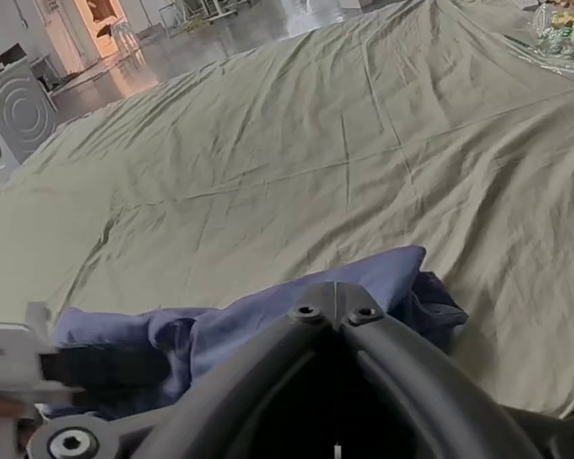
So which is further, the surface at <214, 228> or the surface at <546, 342>? The surface at <214, 228>
So which is further, the surface at <567, 128> or the surface at <97, 71>? The surface at <97, 71>
So which is further, the surface at <97, 287> or the surface at <439, 25>? The surface at <439, 25>
How far from the camera would you say the surface at <347, 190> is (inches)? About 18.5 inches
Kindly provide the distance between the surface at <214, 228> and the surface at <439, 25>. Give it in inches. About 26.3 inches
What's the straight distance from the surface at <347, 190> over to the surface at <97, 71> (inches)? About 269.8 inches
